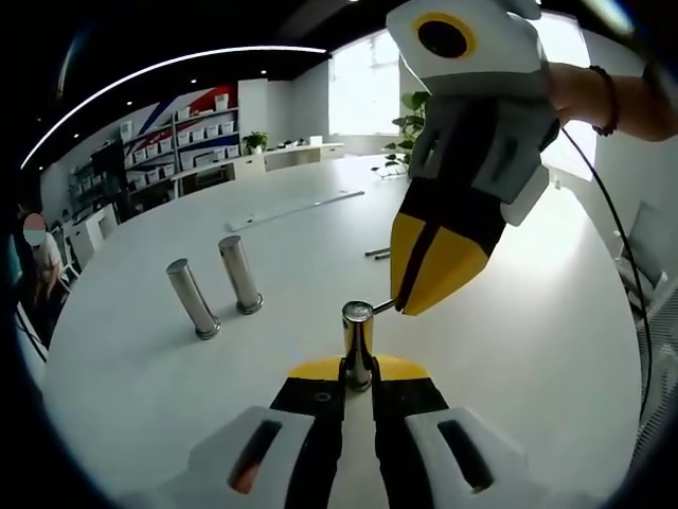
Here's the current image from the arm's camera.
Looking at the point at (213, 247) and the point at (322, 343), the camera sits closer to the point at (322, 343).
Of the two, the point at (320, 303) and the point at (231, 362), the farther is the point at (320, 303).
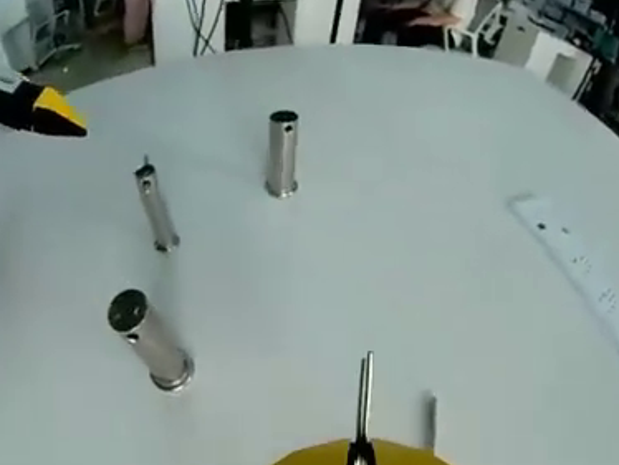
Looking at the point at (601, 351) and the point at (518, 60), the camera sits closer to the point at (601, 351).
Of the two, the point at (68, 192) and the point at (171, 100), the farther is the point at (171, 100).
